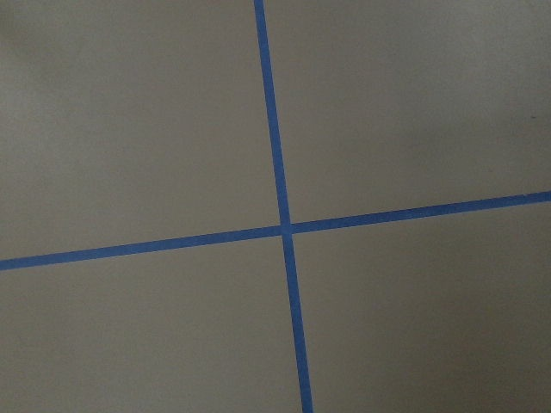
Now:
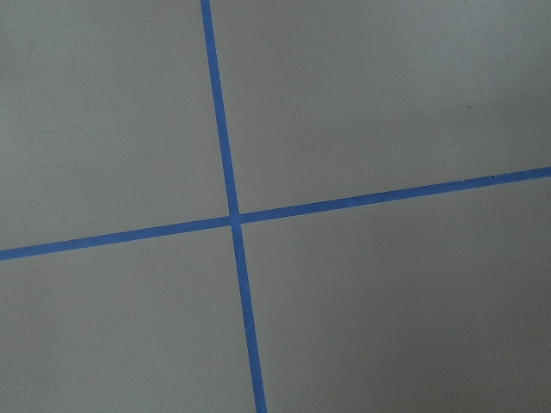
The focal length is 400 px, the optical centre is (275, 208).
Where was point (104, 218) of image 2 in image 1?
[152, 224]
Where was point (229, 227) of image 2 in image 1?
[280, 237]
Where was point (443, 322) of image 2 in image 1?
[501, 341]
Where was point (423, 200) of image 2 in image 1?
[482, 214]
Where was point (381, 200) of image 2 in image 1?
[439, 212]
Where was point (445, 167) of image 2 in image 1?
[506, 180]
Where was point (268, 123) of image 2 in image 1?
[322, 130]
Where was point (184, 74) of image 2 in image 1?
[236, 77]
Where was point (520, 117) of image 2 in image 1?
out of view
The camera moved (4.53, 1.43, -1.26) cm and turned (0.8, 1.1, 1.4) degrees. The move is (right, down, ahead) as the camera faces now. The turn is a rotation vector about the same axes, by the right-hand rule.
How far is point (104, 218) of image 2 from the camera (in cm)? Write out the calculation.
In image 1: (152, 224)
Lens distortion: small
Corrected for the turn = (152, 224) rotated by (-0.8, -1.1, -1.4) degrees = (144, 233)
Shift in x = 144 - 104 = 40 px
Pixels from centre = 144 - 275 = -131 px
Depth = (focal length × move right - pixels from centre × move ahead) / shift = (400 × 4.53 - (-131) × (-1.26)) / 40 = (1812 - 165.06) / 40 = 1646.94 / 40 = 41.2 cm
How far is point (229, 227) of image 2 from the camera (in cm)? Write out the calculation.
In image 1: (280, 237)
Lens distortion: small
Corrected for the turn = (280, 237) rotated by (-0.8, -1.1, -1.4) degrees = (273, 243)
Shift in x = 273 - 229 = 44 px
Pixels from centre = 273 - 275 = -2 px
Depth = (focal length × move right - pixels from centre × move ahead) / shift = (400 × 4.53 - (-2) × (-1.26)) / 44 = (1812 - 2.52) / 44 = 1809.48 / 44 = 41.1 cm
